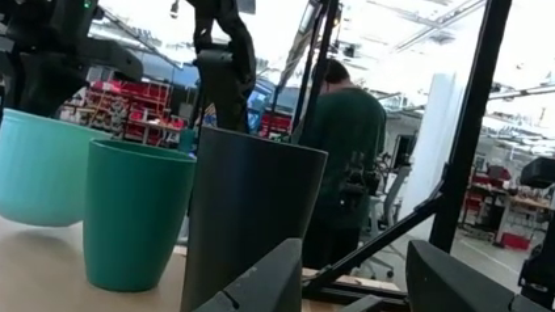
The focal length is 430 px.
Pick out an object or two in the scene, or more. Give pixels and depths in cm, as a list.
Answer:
- cups (252,210): 22.7 cm

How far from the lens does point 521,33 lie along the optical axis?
4.159 m

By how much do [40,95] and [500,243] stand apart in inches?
233.81

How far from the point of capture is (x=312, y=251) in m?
1.970

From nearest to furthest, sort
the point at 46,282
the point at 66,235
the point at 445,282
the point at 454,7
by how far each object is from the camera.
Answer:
the point at 445,282 < the point at 46,282 < the point at 66,235 < the point at 454,7

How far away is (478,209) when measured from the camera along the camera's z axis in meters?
5.450

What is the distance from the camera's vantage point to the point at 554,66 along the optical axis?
456.8 centimetres

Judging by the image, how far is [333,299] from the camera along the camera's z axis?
0.761 meters

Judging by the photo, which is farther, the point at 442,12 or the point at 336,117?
the point at 442,12

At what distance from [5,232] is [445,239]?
0.668 meters

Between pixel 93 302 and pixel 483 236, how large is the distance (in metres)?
5.996

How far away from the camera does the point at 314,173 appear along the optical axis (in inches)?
9.46

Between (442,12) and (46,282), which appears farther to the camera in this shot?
(442,12)

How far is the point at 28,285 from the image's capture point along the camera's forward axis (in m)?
0.296

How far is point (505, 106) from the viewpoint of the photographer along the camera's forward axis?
16.088ft

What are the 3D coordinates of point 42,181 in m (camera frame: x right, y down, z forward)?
(-0.194, 0.022, 0.374)

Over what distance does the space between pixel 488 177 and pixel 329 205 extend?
4.033 m

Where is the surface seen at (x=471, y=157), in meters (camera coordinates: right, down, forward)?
(0.355, 0.003, 0.744)
